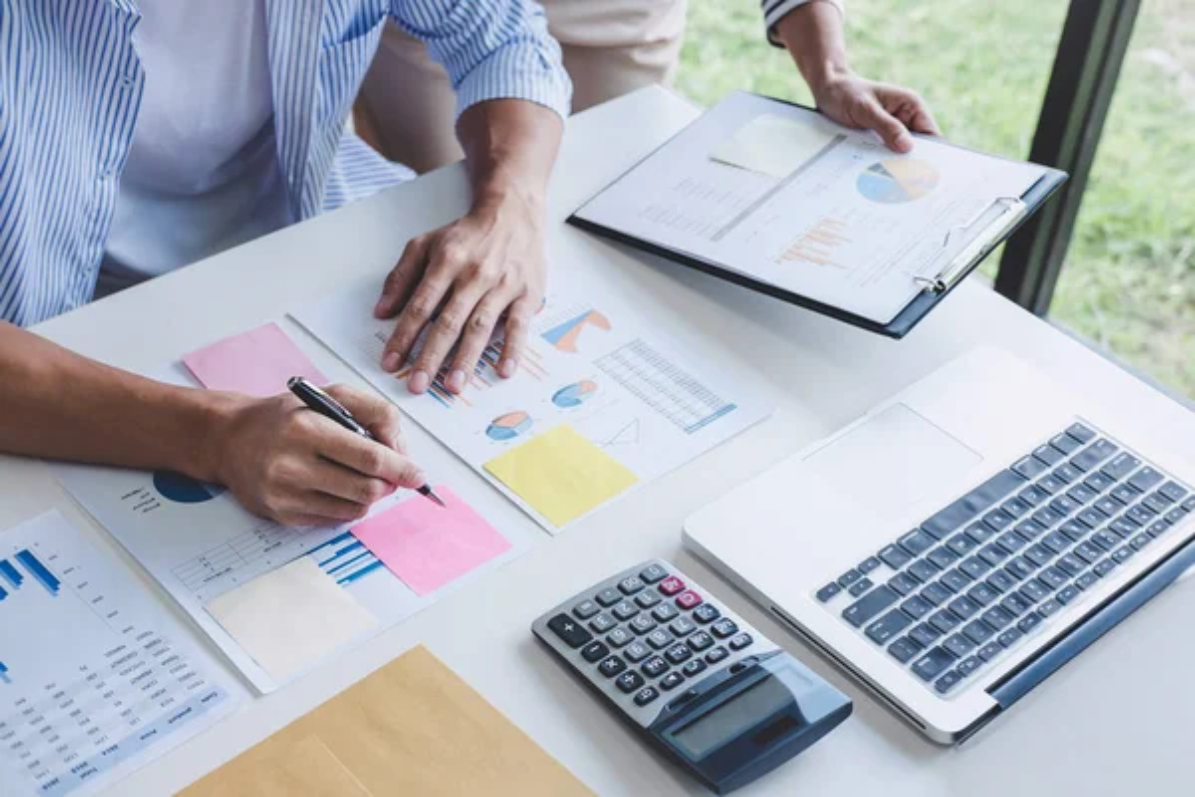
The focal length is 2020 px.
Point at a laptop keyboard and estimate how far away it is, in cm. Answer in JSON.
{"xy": [1006, 554], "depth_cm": 112.4}
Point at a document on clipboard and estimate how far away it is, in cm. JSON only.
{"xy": [821, 212], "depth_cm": 136.8}
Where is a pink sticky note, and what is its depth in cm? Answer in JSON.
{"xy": [431, 540], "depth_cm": 114.9}
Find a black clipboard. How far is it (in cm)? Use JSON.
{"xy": [931, 289], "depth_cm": 127.9}
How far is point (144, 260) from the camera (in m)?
1.507
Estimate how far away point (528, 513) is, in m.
1.167
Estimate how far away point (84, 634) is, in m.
1.085
